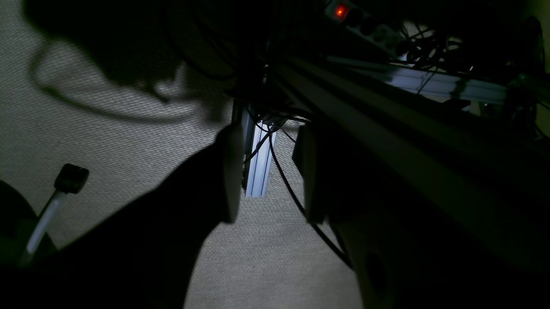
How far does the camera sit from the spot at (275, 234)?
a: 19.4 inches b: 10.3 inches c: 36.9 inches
c
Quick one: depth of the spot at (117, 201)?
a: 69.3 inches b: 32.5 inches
b
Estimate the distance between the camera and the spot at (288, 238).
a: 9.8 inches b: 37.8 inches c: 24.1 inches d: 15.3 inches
b
